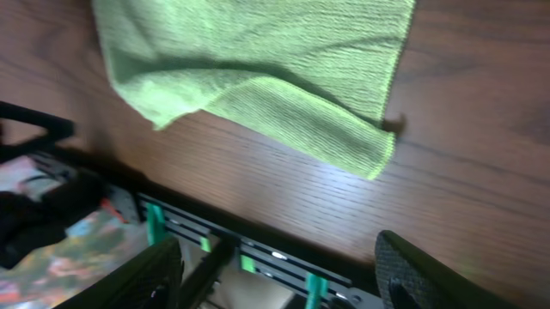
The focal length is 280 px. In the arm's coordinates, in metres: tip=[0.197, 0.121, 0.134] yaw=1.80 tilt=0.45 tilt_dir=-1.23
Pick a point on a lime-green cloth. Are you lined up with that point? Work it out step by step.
Lime-green cloth: at (279, 63)
Spot straight below the gripper: (358, 119)
Error right in the picture ≈ -0.068 m
Error up in the picture ≈ 0.035 m
Picture right, in the arm's axes = (cos(yaw), sin(yaw)) = (cos(1.80), sin(1.80)) = (-0.227, 0.974)
Picture up, in the arm's axes = (-sin(yaw), cos(yaw)) = (-0.974, -0.227)
Move = error right · picture right + error up · picture up = -0.068 · (-0.227, 0.974) + 0.035 · (-0.974, -0.227) = (-0.019, -0.074) m
Target = tip + move = (0.197, 0.121) + (-0.019, -0.074) = (0.178, 0.047) m
Length of the move = √((-0.019)² + (-0.074)²) = 0.076 m
Lined up (within 0.02 m)? 0.076 ≥ 0.02, so no
